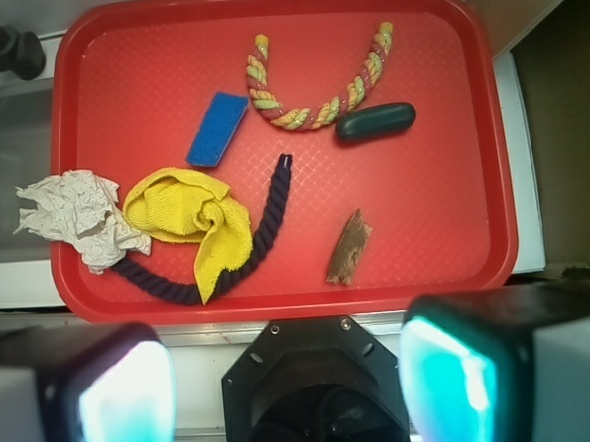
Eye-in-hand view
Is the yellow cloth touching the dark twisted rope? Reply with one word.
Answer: Yes
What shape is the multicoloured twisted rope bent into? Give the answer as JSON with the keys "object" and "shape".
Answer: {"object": "multicoloured twisted rope", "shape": "U-shaped curve"}
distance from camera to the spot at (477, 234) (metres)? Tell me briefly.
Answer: Approximately 0.304 m.
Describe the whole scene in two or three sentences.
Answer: A red tray seen from above holds a mix of small items, including a yellow cloth, crumpled white paper, a blue block that looks like a sponge, and a piece of wood or bark. There is also a dark green rounded object, a multicoloured twisted rope and a dark twisted rope. Parts of a dark gripper show at the bottom of the picture, with bright bluish-green light on both sides.
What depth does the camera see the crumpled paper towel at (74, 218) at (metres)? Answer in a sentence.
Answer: The depth is 0.269 m.
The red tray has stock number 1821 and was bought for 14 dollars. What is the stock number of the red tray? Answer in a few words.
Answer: Stock number 1821
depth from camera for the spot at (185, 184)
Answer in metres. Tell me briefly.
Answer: About 0.270 m.
